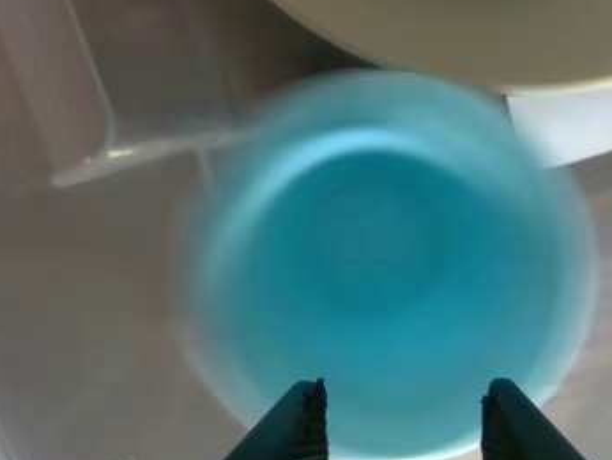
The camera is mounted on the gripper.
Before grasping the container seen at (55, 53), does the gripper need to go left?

yes

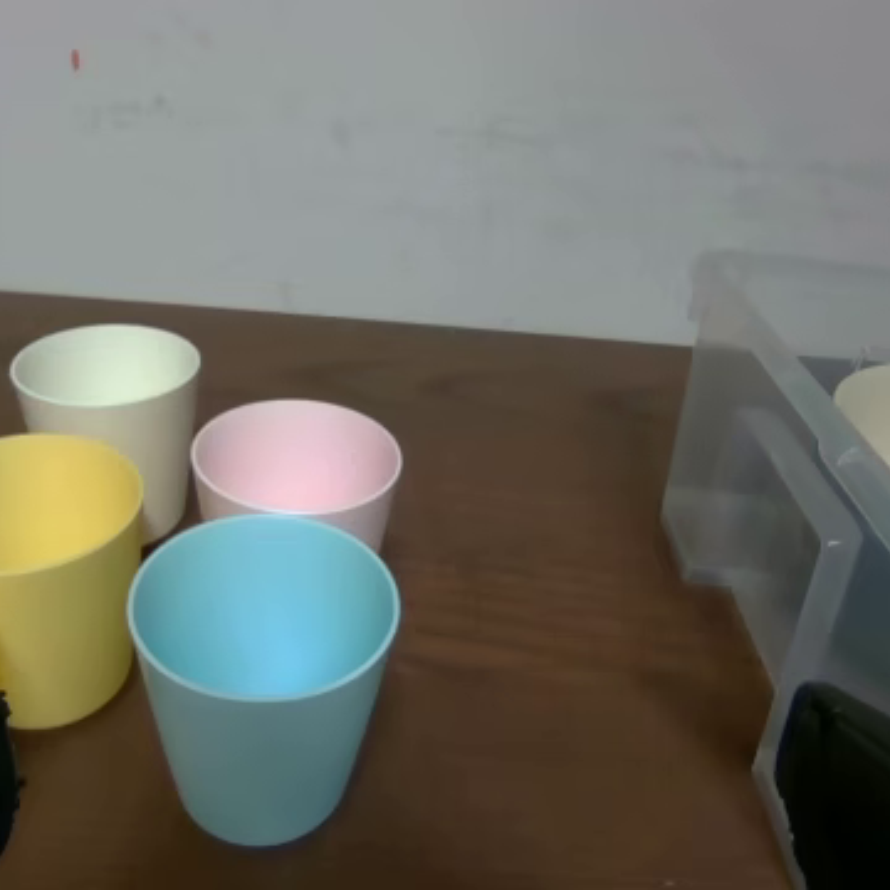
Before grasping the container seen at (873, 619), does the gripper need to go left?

no

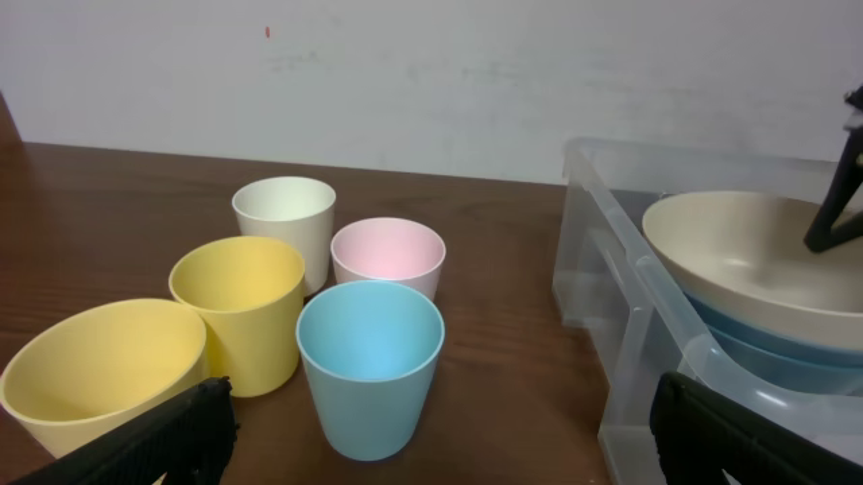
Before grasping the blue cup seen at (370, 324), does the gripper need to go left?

yes

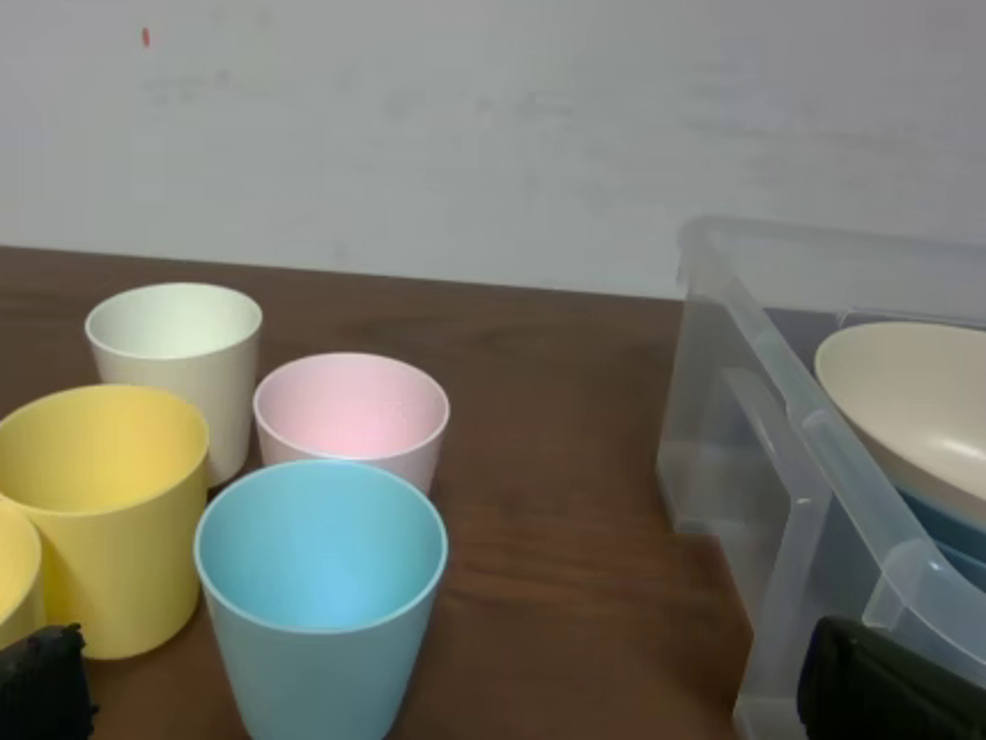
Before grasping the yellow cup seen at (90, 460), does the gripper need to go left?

yes

